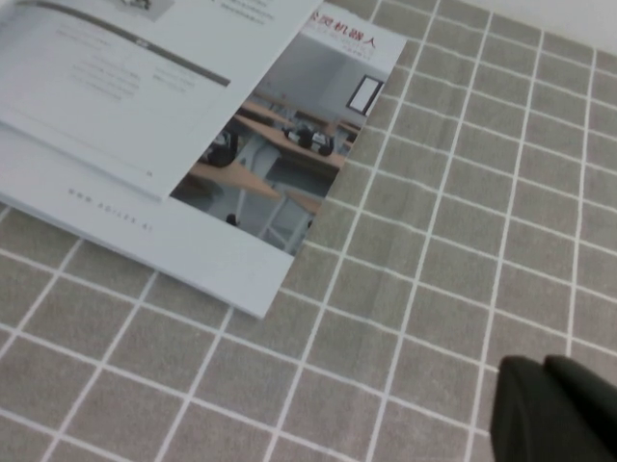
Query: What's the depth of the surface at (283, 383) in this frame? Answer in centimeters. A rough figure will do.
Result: The surface at (283, 383) has a depth from the camera of 31 centimeters.
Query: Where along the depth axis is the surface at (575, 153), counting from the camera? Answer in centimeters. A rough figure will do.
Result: From the lens, the surface at (575, 153) is about 45 centimeters away.
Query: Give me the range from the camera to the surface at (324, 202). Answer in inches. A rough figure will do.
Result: The depth of the surface at (324, 202) is 15 inches.
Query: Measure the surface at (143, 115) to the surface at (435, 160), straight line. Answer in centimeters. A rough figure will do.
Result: The distance separating the surface at (143, 115) and the surface at (435, 160) is roughly 20 centimeters.
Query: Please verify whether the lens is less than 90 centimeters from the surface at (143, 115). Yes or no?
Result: Yes.
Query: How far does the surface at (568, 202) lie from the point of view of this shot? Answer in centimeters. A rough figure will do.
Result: Seen from the camera, the surface at (568, 202) lies at a depth of 42 centimeters.
